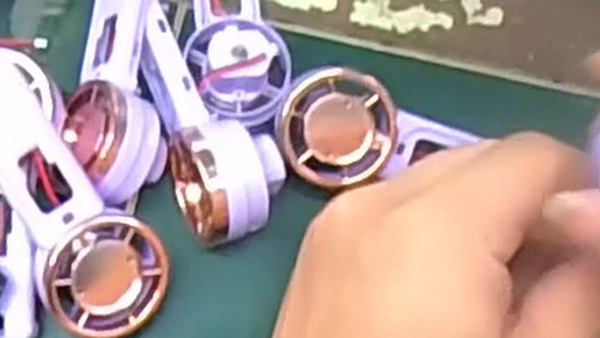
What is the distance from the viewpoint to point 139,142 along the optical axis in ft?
1.042

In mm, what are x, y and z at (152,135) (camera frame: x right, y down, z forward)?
(-49, -11, 322)

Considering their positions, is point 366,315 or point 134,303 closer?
point 366,315

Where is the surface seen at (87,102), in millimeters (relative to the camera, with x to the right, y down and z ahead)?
(-73, -23, 332)

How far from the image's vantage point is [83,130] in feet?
1.096

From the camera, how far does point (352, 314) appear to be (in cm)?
26.3

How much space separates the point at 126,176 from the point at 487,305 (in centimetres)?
12.3

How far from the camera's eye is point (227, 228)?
0.318 meters

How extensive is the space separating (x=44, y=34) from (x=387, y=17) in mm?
133

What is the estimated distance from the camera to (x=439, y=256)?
0.842 feet

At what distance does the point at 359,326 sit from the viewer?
0.261 meters

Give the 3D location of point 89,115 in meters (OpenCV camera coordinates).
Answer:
(-0.073, -0.019, 0.333)

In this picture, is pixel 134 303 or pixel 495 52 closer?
pixel 134 303

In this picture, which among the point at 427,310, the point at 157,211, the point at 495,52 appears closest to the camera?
the point at 427,310

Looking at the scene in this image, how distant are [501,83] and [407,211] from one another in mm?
128

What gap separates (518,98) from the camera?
14.69 inches

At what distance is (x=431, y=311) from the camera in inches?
10.09

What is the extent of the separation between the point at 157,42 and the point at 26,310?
101 millimetres

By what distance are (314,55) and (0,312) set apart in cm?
14.9

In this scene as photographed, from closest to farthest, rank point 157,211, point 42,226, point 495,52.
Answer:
point 42,226, point 157,211, point 495,52

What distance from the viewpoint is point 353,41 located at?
376 mm

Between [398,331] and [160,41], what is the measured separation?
5.53 inches

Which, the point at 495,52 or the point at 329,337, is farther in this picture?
the point at 495,52
